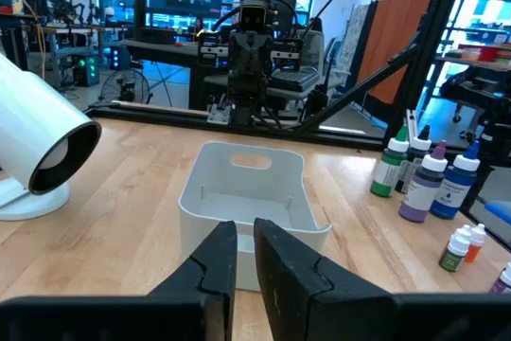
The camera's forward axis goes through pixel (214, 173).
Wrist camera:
- Determine the vector, in m, from the camera's origin to the large white cylinder, with components along x forward, y left, z up.
= (0.312, 0.215, 0.052)
